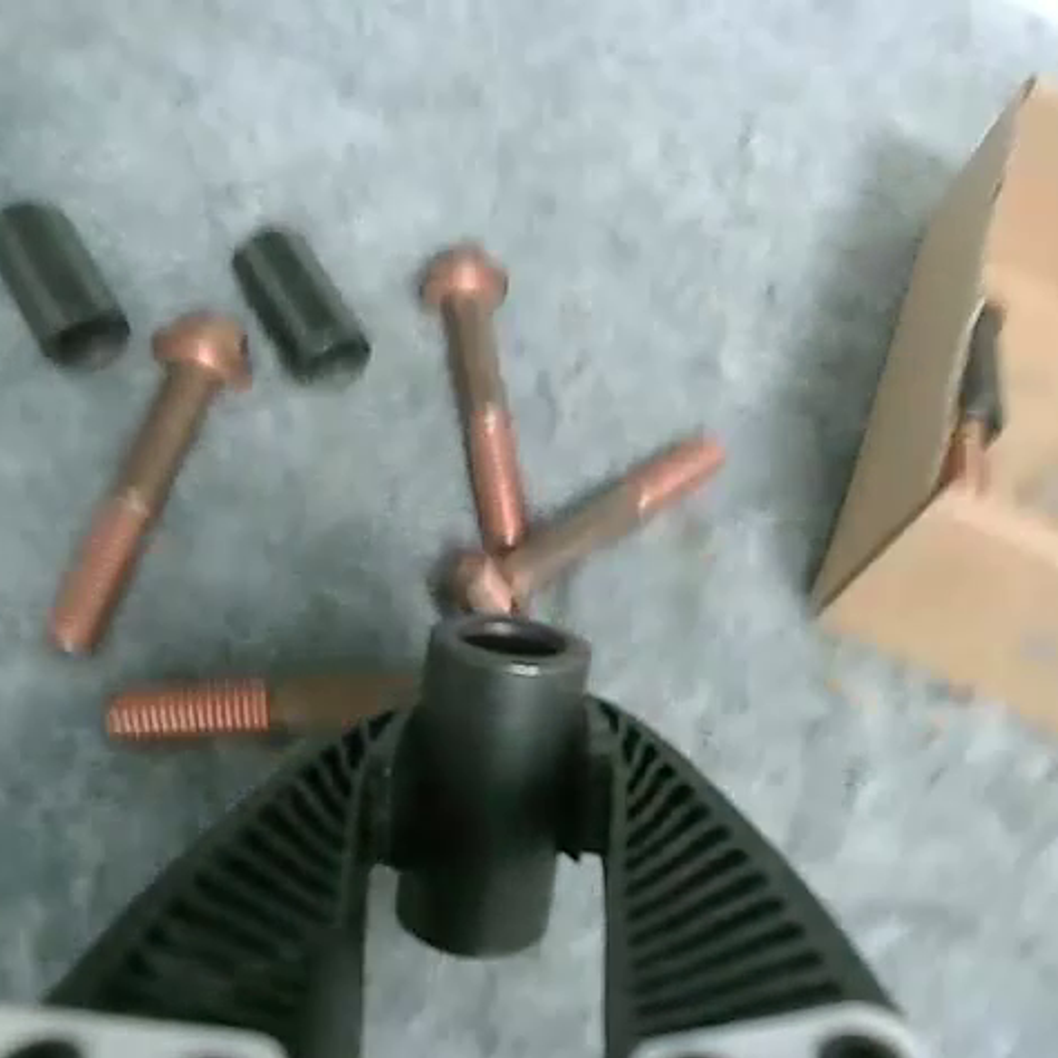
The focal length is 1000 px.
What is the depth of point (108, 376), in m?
0.21
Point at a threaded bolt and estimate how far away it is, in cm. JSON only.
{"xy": [199, 347], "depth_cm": 20.2}
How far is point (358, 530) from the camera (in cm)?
20.1
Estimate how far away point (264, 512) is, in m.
0.20
